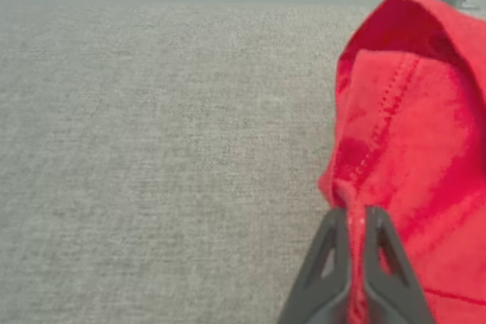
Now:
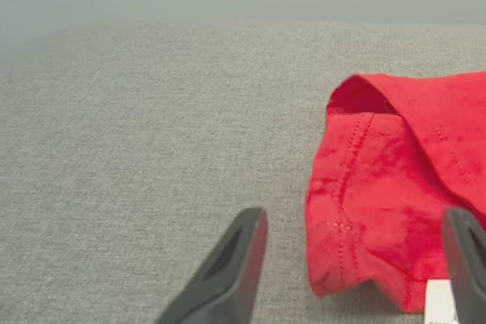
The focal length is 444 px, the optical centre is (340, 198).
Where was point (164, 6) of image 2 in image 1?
out of view
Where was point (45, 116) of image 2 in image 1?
out of view
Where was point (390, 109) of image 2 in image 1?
moved
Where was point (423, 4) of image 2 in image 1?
out of view
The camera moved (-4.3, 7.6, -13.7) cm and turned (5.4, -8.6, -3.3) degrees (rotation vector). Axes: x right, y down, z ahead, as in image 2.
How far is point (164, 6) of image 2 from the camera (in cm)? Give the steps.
In image 1: out of view, so can't triangulate
Estimated depth ~ 70.7 cm
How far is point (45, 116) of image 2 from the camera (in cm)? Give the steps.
In image 1: out of view, so can't triangulate
Estimated depth ~ 27.4 cm
